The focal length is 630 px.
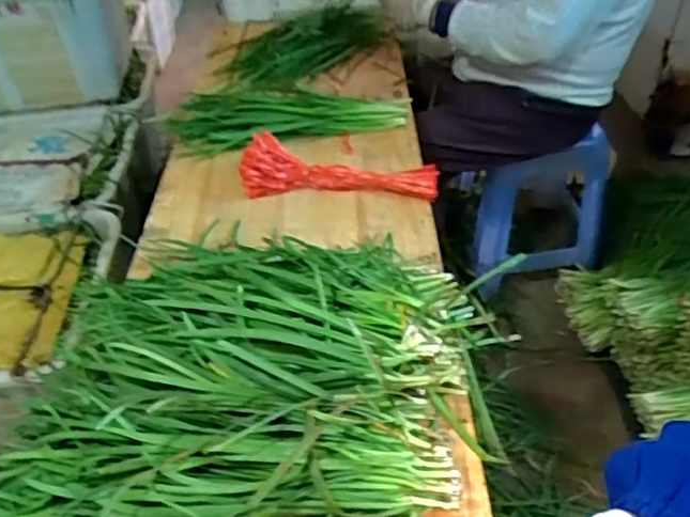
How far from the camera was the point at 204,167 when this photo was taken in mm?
1165

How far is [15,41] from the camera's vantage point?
1.694m

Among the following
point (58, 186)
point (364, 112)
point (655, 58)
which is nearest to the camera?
point (364, 112)

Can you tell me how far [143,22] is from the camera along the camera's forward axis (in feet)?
7.798

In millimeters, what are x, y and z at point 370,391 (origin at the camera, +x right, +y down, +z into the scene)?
(26, 137, 645)

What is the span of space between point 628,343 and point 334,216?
2.623 feet

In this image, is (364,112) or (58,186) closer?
(364,112)

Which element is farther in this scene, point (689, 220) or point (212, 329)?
point (689, 220)

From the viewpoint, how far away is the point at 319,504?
0.582 meters

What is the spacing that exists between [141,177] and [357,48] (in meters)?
0.689

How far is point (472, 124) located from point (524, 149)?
0.495 feet

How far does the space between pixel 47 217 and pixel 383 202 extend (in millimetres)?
851

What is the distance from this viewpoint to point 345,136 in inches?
46.58

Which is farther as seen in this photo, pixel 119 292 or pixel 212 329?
pixel 119 292

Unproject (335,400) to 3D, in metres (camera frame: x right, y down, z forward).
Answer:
(-0.010, 0.146, 0.645)

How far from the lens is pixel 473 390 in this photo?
72.0 centimetres

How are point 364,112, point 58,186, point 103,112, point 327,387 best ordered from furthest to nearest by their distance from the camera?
point 103,112, point 58,186, point 364,112, point 327,387

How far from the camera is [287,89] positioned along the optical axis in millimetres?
1329

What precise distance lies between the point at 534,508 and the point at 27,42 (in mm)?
1718

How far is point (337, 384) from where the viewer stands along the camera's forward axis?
0.652 meters

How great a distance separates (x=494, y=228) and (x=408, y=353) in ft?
3.961

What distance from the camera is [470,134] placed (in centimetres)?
141.1

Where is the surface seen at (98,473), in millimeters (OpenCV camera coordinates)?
(-248, 217, 633)
